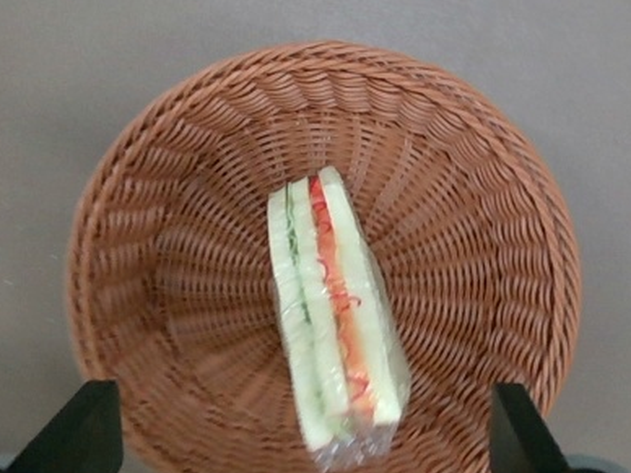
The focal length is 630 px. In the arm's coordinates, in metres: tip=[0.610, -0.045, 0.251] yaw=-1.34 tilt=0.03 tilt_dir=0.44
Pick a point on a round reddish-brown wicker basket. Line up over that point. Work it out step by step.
Round reddish-brown wicker basket: at (456, 197)
Going straight down, the gripper lands at: (335, 244)
Error right in the image: about 0.073 m
Error up in the image: about 0.017 m
Image right, in the arm's axes = (cos(yaw), sin(yaw)) = (cos(-1.34), sin(-1.34)) = (0.229, -0.973)
Image up, in the arm's axes = (-sin(yaw), cos(yaw)) = (0.973, 0.229)
Move = error right * image right + error up * image up = 0.073 * (0.229, -0.973) + 0.017 * (0.973, 0.229) = (0.033, -0.067) m
Target = tip + move = (0.610, -0.045) + (0.033, -0.067) = (0.643, -0.112) m
Length of the move = sqrt(0.033^2 + (-0.067)^2) = 0.075 m
Lined up to begin with (within 0.02 m)? 0.075 >= 0.02, so no
